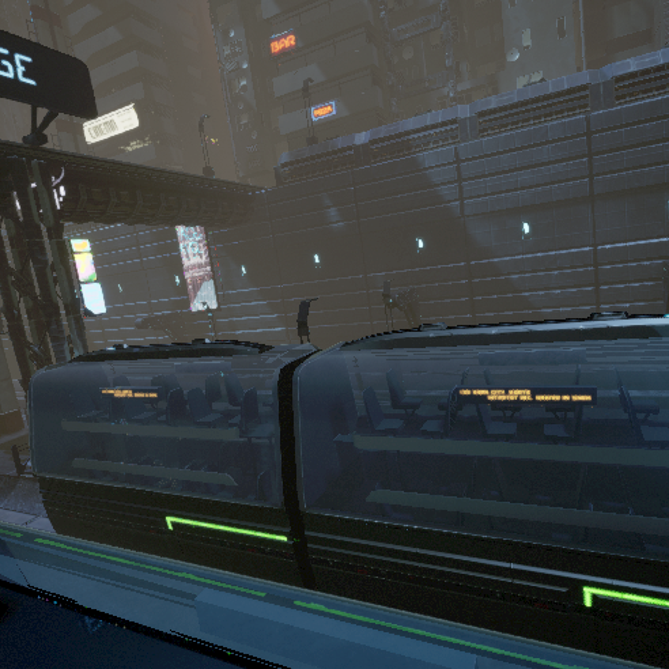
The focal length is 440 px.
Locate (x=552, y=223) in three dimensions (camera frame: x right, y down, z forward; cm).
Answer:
(1076, -546, 2062)

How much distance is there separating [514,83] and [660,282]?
19899 millimetres

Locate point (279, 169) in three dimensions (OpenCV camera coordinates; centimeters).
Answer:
(-332, -1032, 2719)

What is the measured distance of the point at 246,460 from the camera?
36.8ft

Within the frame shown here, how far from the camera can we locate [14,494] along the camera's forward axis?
1811 centimetres

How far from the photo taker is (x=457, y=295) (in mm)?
23243

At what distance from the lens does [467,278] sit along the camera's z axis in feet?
75.1

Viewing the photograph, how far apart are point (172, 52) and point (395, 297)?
45.2m

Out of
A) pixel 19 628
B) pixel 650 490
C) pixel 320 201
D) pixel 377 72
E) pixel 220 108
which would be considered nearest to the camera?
pixel 19 628

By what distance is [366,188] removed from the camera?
961 inches

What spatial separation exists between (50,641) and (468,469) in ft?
28.0

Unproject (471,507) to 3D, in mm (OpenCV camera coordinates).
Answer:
(2207, 2760, 6871)

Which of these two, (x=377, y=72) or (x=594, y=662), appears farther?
(x=377, y=72)

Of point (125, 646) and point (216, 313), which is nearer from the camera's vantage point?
point (125, 646)

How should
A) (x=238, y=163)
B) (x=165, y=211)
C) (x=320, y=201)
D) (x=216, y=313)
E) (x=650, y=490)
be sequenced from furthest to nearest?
(x=238, y=163), (x=216, y=313), (x=320, y=201), (x=165, y=211), (x=650, y=490)

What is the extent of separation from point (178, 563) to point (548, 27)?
37492 millimetres

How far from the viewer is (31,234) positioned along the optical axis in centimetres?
1688

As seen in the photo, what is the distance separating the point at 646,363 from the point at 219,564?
67.4 feet

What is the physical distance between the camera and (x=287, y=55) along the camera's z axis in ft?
116

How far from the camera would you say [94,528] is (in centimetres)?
1150

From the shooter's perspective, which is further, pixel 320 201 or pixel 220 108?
pixel 220 108

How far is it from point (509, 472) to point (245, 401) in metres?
5.65

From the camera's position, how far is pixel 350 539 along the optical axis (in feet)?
25.7
